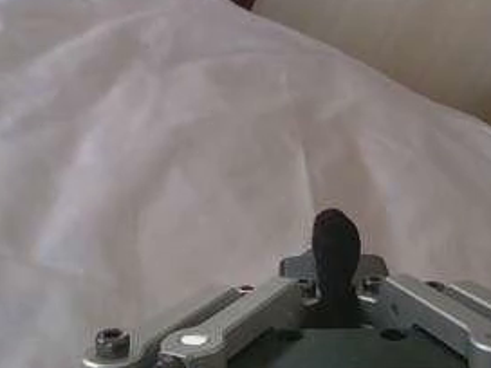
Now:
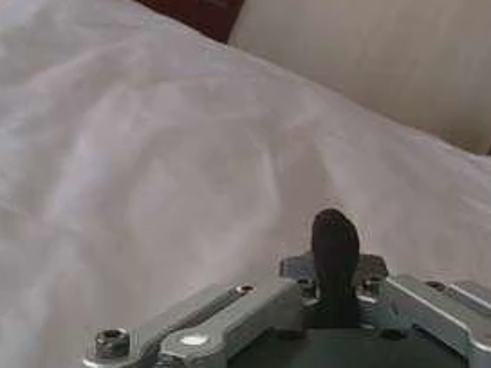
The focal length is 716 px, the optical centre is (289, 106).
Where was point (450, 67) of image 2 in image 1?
[486, 33]
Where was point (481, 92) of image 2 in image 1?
out of view
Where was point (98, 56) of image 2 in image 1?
[113, 30]
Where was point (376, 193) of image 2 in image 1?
[422, 201]
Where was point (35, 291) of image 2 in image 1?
out of view
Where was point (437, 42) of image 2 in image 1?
[475, 6]
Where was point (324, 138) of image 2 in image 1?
[363, 129]
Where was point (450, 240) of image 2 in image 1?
out of view
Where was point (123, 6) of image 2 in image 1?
out of view
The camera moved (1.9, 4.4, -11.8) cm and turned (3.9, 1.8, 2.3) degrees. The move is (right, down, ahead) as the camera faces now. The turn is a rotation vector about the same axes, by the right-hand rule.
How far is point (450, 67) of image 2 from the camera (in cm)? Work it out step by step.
Match in image 1: (486, 33)
Lens distortion: small
Without the rotation = (486, 33) rotated by (-3.9, -1.8, -2.3) degrees = (459, 75)
Parallax in x = 459 - 450 = 9 px, too small to triangulate
Estimated depth ≈ 359.4 cm
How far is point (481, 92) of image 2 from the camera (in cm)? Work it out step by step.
Match in image 1: out of view, so can't triangulate
Estimated depth ≈ 365.9 cm
